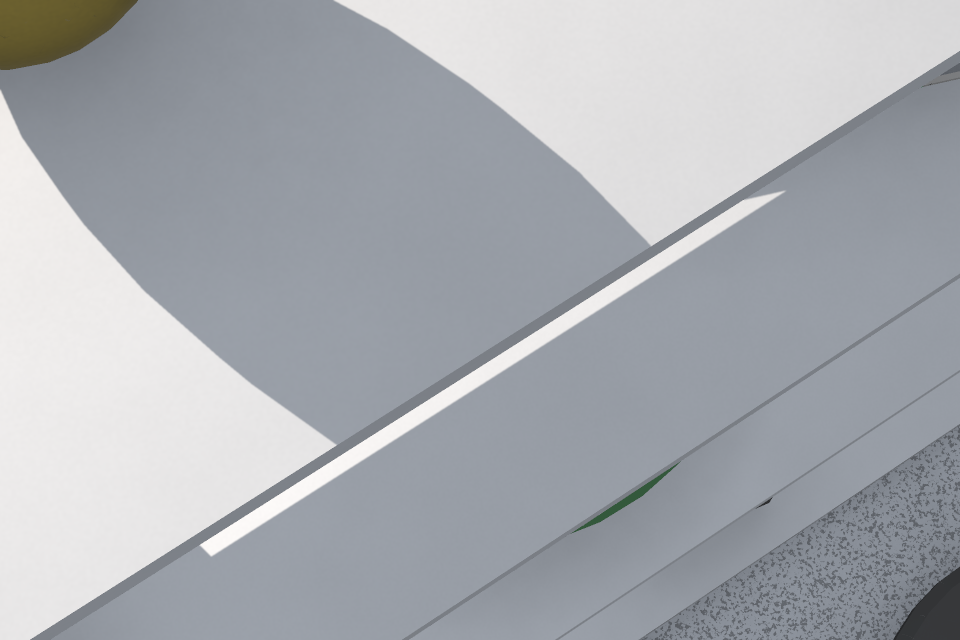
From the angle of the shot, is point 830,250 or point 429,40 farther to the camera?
point 830,250

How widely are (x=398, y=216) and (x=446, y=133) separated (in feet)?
0.04

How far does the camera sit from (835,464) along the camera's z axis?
80.4 centimetres

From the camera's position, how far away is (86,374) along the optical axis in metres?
0.26

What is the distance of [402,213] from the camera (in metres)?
0.27

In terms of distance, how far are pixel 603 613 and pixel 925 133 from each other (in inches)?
14.42

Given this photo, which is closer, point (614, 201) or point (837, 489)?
point (614, 201)

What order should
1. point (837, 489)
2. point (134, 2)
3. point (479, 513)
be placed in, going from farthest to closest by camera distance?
1. point (837, 489)
2. point (479, 513)
3. point (134, 2)

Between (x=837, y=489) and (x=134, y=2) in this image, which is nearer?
(x=134, y=2)

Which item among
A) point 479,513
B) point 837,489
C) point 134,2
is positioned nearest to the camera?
point 134,2

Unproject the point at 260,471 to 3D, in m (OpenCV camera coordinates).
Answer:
(-0.029, 0.020, 0.255)

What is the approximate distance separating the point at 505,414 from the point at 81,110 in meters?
0.19

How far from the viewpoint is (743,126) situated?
0.885 feet

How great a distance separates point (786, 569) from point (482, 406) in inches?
15.13

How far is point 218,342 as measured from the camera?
26.1 cm

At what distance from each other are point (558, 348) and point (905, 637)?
37.8 centimetres

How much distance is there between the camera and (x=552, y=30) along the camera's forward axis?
0.27 meters

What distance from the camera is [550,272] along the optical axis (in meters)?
0.26

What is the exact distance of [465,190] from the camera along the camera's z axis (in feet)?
0.88

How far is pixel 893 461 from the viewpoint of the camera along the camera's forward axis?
31.66 inches

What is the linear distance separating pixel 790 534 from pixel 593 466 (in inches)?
14.76

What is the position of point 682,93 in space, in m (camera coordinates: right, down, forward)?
(0.028, -0.031, 0.271)

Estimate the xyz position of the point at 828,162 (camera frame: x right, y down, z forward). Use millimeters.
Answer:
(82, -37, 460)
